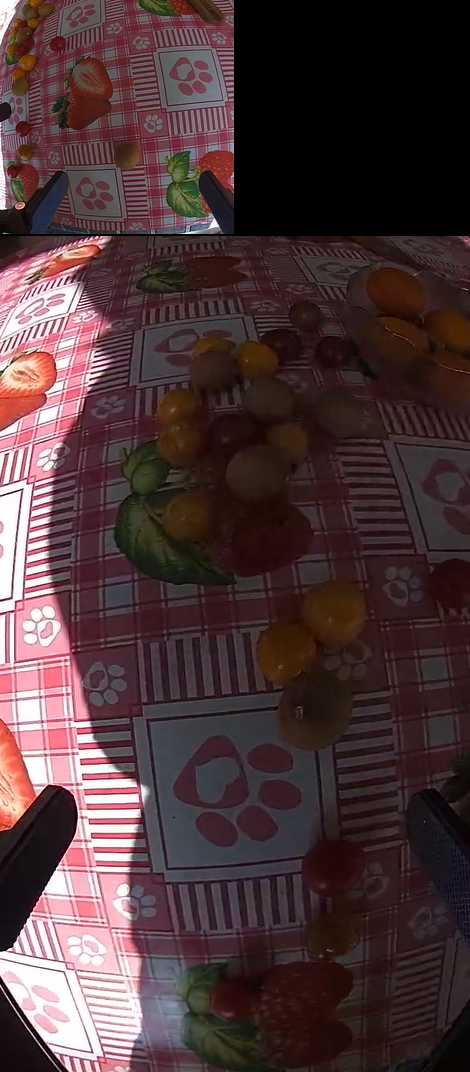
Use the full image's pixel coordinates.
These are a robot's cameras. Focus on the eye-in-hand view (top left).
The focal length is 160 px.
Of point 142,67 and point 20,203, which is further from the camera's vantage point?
point 142,67

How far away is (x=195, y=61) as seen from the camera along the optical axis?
14.9 cm

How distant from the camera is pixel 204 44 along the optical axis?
0.479 ft

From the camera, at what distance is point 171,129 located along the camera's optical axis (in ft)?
0.50

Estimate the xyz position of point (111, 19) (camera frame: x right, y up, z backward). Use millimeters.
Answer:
(-10, 129, -176)

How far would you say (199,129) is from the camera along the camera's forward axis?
5.70 inches

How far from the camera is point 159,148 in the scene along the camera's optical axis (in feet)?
0.51

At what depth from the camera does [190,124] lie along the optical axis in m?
0.15

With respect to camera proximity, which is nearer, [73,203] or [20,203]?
[20,203]

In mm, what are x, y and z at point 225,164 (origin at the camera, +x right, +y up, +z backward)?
(117, -51, -132)

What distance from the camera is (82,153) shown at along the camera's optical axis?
0.573 ft

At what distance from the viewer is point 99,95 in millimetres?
173

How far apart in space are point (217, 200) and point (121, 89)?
0.14 meters

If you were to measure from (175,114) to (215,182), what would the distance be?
0.09m

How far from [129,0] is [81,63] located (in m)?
0.11

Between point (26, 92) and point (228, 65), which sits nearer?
point (228, 65)

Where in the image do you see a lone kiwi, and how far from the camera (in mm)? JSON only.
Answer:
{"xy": [127, 156], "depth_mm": 143}

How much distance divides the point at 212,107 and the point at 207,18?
0.11m
